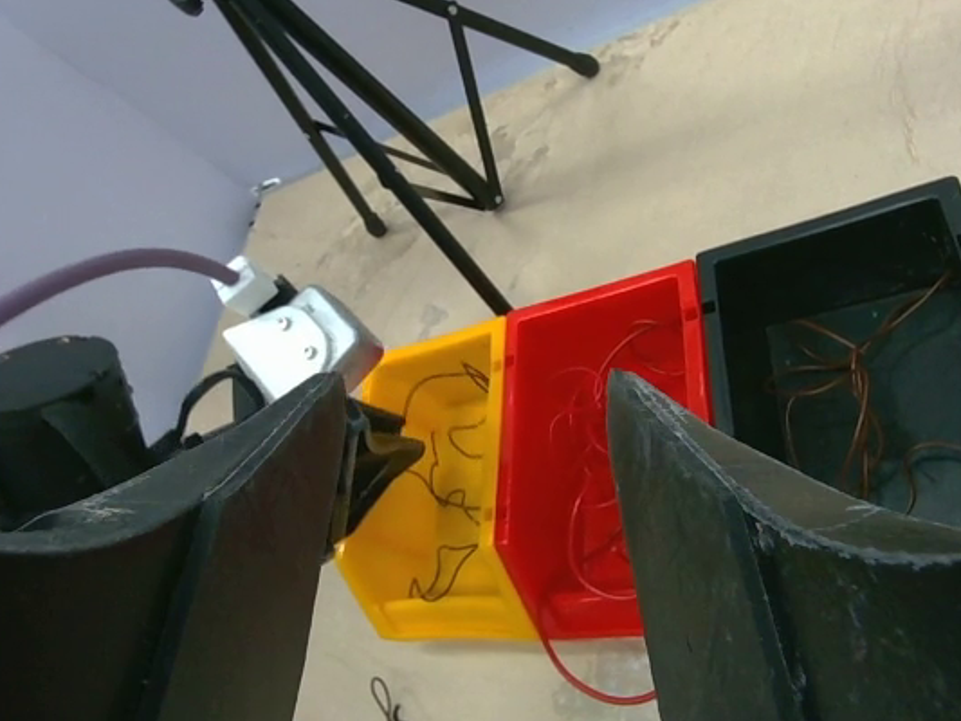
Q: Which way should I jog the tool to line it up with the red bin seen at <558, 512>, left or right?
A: Right, no doubt.
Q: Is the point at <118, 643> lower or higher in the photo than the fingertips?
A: In the photo, the point at <118, 643> appears lower than the fingertips.
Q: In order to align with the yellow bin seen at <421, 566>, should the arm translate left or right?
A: Left for the yellow bin seen at <421, 566>.
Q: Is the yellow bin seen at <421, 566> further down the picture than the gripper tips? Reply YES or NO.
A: YES.
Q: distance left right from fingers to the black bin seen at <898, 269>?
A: Should be 0.210 metres to the right.
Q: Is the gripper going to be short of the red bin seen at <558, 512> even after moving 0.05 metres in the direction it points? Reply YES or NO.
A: YES
